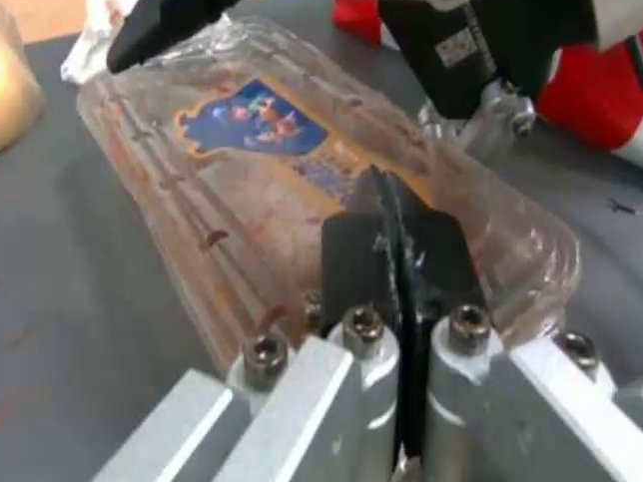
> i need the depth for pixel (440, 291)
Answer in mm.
I'd say 102 millimetres.
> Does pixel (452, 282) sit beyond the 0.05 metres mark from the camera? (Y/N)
Y
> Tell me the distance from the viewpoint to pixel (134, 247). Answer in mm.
204 millimetres.
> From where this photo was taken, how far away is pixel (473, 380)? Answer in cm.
That's 8.7 centimetres.
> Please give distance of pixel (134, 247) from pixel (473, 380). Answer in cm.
My estimate is 15.9 centimetres.
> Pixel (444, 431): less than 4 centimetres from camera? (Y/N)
N
